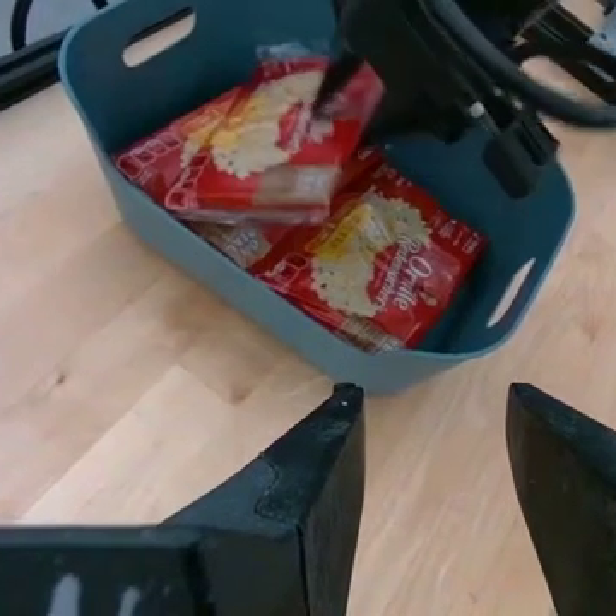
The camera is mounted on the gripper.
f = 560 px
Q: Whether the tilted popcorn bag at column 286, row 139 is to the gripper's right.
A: No
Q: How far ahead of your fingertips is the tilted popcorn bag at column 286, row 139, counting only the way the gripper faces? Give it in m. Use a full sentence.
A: Ignoring sideways offset, the tilted popcorn bag at column 286, row 139 is ahead of the fingertips along the gripper's pointing direction by 0.239 m.
